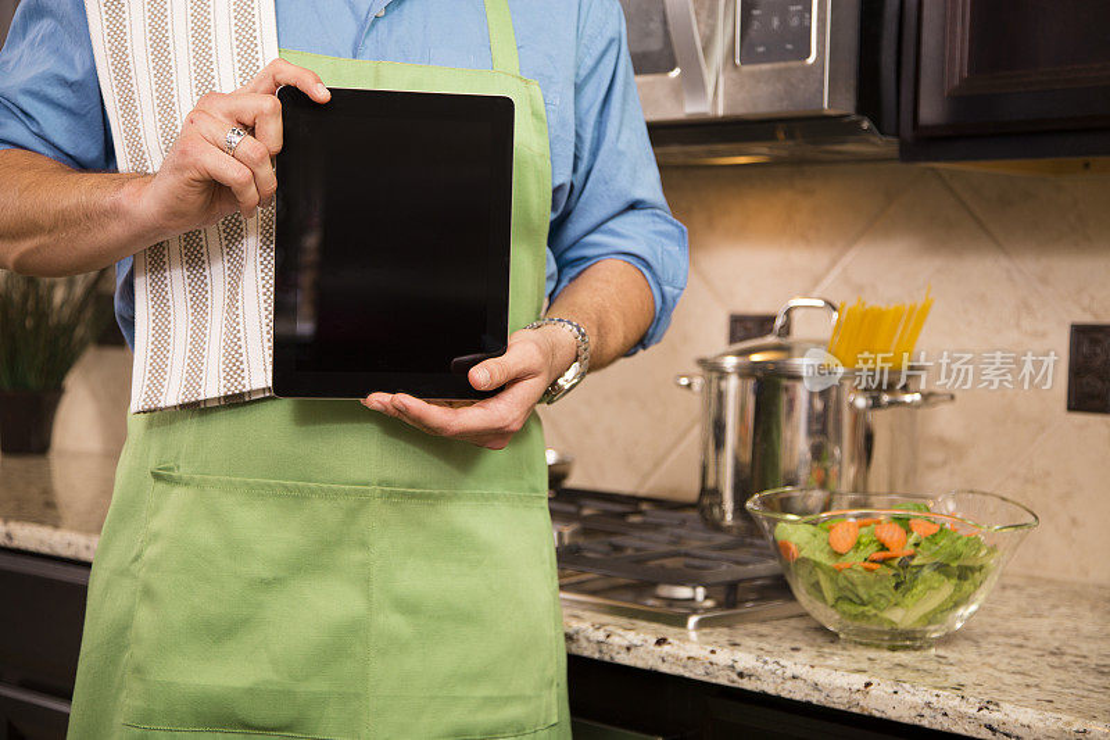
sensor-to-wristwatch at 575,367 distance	160 centimetres
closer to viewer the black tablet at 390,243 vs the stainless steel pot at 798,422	the black tablet
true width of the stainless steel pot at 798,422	28 centimetres
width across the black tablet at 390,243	19 centimetres
